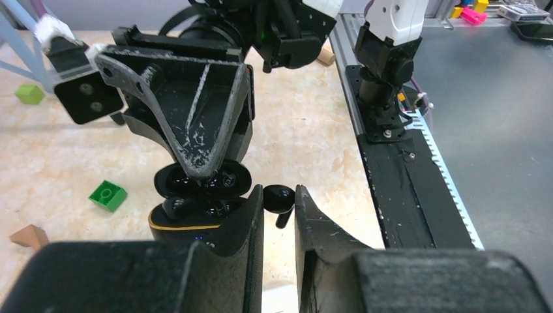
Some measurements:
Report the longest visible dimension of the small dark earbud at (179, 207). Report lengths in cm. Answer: 1.6 cm
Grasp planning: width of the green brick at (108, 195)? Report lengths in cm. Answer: 3.9 cm
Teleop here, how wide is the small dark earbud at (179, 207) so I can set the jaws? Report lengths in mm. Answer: 10 mm
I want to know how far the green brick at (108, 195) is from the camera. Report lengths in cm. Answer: 38.0 cm
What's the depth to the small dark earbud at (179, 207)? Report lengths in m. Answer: 0.140 m
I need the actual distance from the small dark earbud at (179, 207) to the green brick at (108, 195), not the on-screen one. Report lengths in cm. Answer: 30.4 cm
